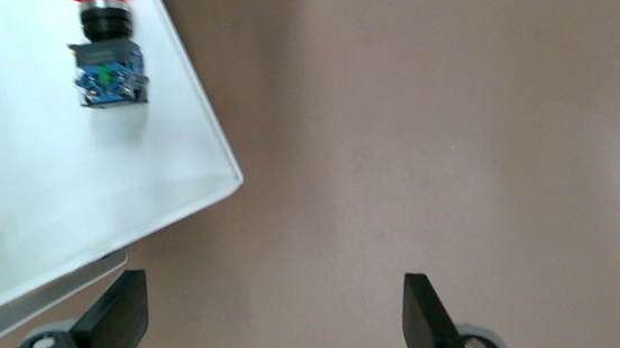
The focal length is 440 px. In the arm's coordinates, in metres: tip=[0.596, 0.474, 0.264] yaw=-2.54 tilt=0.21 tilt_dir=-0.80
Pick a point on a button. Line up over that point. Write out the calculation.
Button: pixel (105, 38)
Spot straight below the gripper: (304, 209)
Error right in the picture ≈ -0.119 m
Error up in the picture ≈ 0.125 m
Picture right, in the arm's axes = (cos(yaw), sin(yaw)) = (cos(-2.54), sin(-2.54)) = (-0.824, -0.566)
Picture up, in the arm's axes = (-sin(yaw), cos(yaw)) = (0.566, -0.824)
Move = error right × picture right + error up × picture up = -0.119 × (-0.824, -0.566) + 0.125 × (0.566, -0.824) = (0.169, -0.036) m
New position = tip + move = (0.596, 0.474) + (0.169, -0.036) = (0.765, 0.438) m
Length of the move = √(0.169² + (-0.036)²) = 0.173 m
Lined up before the move (within 0.02 m)? 0.173 ≥ 0.02, so no
